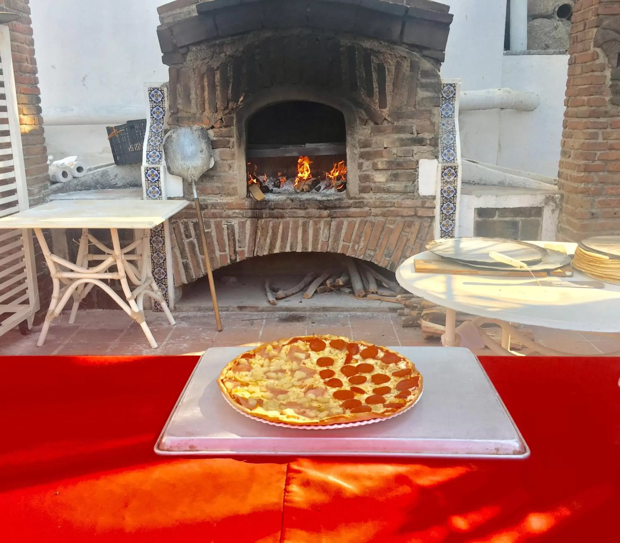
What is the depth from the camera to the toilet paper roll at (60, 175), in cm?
499.6
